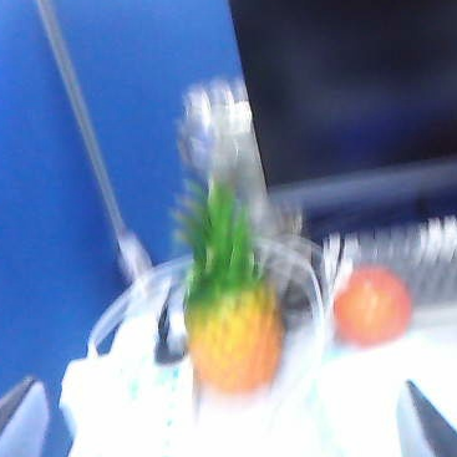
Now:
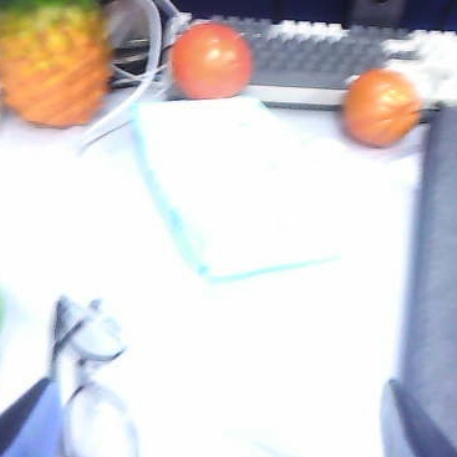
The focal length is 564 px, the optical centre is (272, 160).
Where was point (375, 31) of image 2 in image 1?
out of view
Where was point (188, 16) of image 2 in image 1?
[337, 247]
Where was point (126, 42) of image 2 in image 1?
[289, 286]
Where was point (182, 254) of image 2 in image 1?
out of view
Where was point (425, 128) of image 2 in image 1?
out of view
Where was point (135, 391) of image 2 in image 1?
out of view
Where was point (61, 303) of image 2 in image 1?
out of view
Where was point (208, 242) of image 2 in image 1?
out of view
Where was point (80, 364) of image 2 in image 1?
out of view
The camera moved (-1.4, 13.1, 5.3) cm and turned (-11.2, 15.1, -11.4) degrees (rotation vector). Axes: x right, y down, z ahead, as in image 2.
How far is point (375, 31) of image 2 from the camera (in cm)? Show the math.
Match in image 1: out of view, so can't triangulate
Depth ~ 69.9 cm
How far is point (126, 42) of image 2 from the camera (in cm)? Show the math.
Match in image 1: (289, 286)
Lens distortion: small
With the camera's turn undone = (289, 286) rotated by (11.2, -15.1, 11.4) degrees = (125, 162)
Disparity in y = 162 - 42 = 120 px
Pixels from centre = 162 - 160 = 2 px
Depth = (focal length * move down - pixels from centre * move ahead) / disparity = (564 * 13.1 - 2 * 5.3) / 120 = (7388.4 - 10.6) / 120 = 7377.8 / 120 = 61.5 cm
